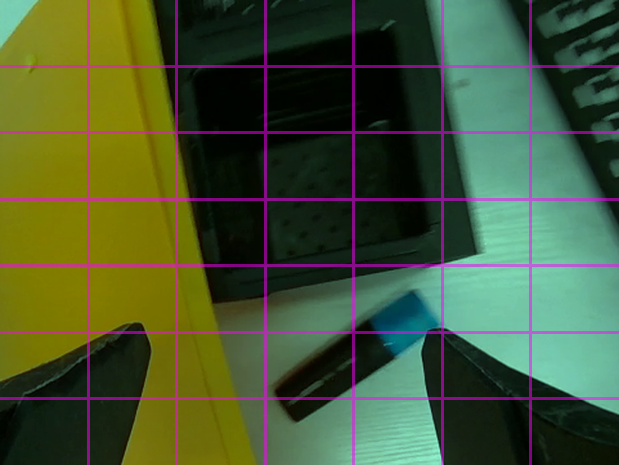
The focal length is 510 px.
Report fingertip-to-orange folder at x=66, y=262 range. 13.1 centimetres
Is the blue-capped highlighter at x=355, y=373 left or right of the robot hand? right
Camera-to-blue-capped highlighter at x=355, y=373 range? 29.1 centimetres
